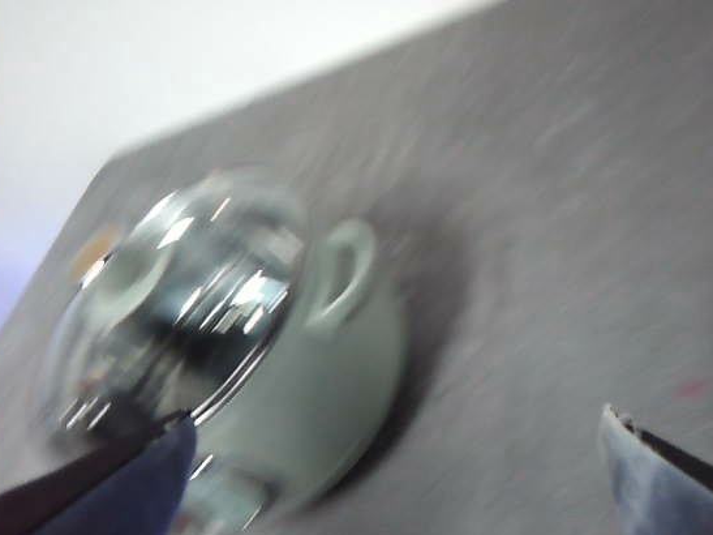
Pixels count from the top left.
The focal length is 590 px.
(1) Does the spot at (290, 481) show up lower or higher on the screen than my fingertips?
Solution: lower
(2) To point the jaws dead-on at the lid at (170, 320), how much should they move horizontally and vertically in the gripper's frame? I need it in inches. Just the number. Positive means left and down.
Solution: 7.1, 3.7
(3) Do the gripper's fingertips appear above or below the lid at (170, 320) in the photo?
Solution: below
